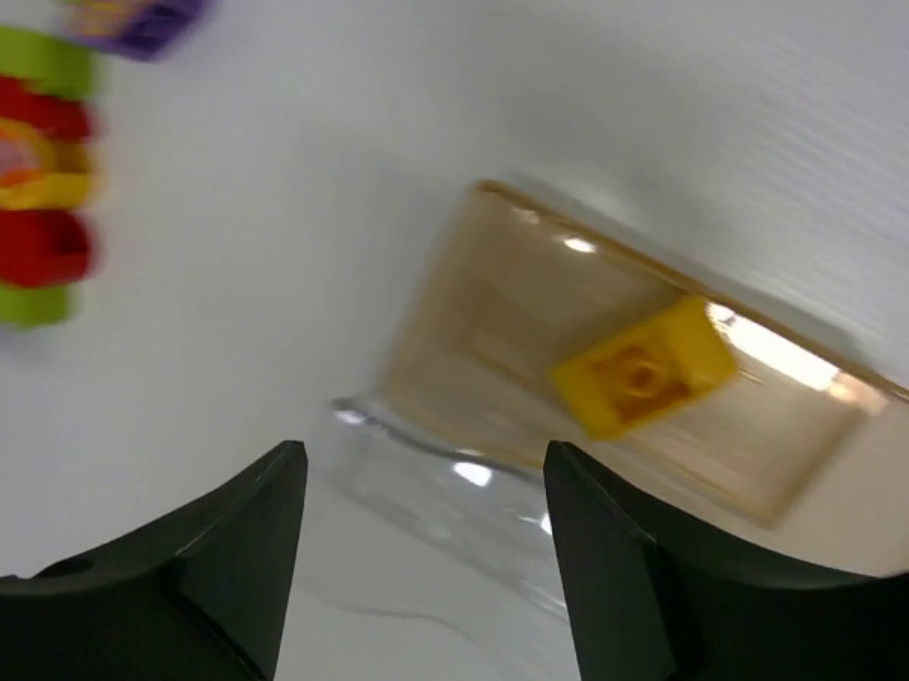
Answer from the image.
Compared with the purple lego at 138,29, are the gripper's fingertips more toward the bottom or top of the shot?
bottom
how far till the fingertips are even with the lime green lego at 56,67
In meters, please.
around 0.189 m
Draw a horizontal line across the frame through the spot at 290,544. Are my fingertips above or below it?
above
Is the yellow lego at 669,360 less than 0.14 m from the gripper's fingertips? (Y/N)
Y
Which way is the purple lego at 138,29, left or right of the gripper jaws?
left
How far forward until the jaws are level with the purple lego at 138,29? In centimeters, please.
around 18.5 cm
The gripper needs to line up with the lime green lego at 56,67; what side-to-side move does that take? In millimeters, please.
161 mm left
